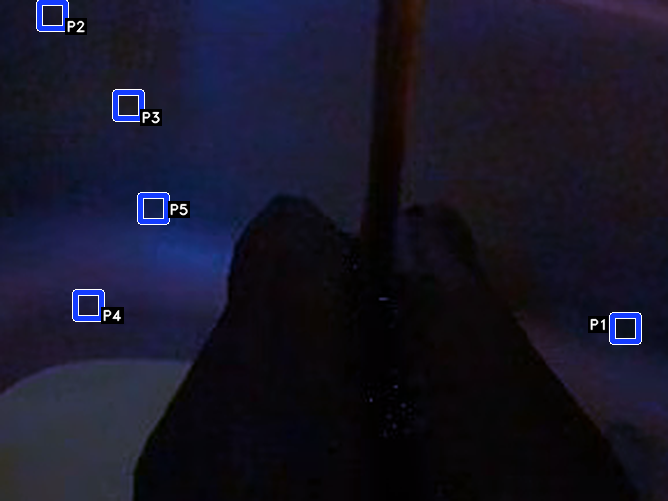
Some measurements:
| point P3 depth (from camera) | 366 mm |
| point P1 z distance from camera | 411 mm |
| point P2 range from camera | 334 mm |
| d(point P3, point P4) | 85 mm |
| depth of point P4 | 382 mm |
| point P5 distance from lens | 393 mm |
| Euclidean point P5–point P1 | 209 mm |
